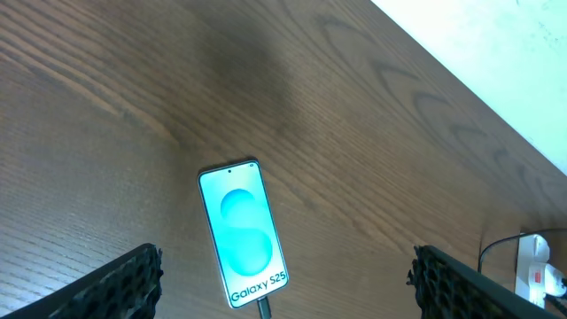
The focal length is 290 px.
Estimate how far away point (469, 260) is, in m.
0.487
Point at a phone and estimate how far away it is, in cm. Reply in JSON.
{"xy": [254, 275], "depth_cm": 30.9}
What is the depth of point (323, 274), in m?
0.356
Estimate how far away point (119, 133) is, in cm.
27.5
